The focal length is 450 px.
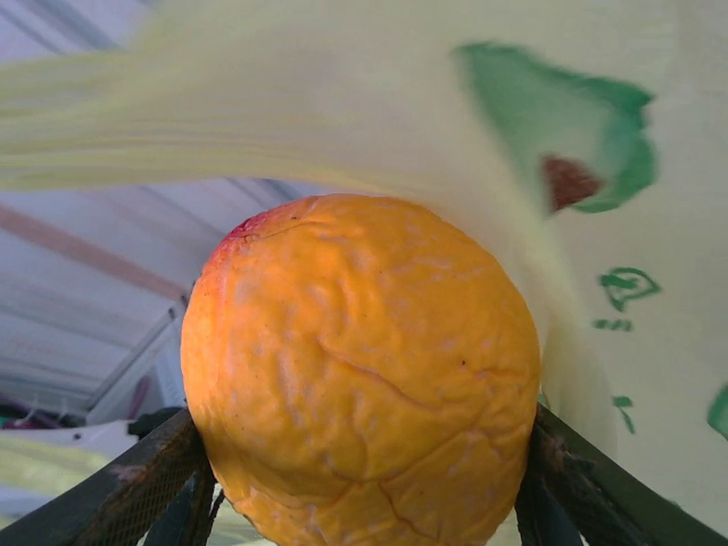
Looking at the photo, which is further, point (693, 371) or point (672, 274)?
point (672, 274)

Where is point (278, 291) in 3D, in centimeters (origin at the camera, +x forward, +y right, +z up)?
(7.0, -1.3, -0.3)

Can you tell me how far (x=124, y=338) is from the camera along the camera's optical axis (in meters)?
0.687

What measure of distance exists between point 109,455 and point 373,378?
1.196ft

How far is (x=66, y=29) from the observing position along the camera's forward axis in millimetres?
441

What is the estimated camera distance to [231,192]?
632mm

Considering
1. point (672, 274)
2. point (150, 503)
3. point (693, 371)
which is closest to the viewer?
point (150, 503)

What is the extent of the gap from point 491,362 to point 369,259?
0.025 m

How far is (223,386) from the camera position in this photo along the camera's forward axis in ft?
0.221

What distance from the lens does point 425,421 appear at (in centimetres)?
6.4

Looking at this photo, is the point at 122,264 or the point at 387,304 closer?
the point at 387,304

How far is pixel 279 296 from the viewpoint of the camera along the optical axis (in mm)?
69

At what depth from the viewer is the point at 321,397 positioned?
0.063m

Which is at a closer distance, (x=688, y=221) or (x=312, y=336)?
(x=312, y=336)

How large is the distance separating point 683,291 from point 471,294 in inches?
13.27

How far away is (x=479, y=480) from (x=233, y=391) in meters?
0.040

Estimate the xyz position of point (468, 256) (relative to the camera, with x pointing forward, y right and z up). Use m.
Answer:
(0.078, 0.019, 0.002)

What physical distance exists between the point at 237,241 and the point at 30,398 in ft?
2.509

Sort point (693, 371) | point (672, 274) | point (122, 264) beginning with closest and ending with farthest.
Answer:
point (693, 371)
point (672, 274)
point (122, 264)

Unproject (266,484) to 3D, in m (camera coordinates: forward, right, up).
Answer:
(0.067, -0.014, -0.032)

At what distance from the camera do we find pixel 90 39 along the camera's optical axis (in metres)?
0.455

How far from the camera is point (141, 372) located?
681mm
